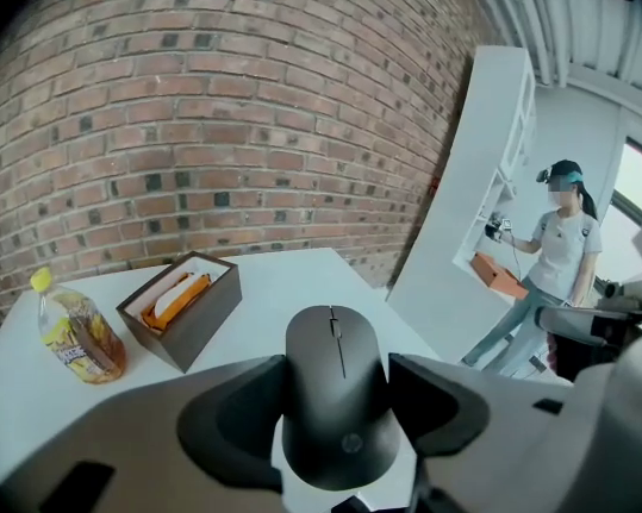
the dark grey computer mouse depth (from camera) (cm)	7.0
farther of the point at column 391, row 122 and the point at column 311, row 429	point at column 391, row 122
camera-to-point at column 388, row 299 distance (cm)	117.5
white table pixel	column 279, row 277
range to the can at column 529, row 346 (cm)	Can't see any can
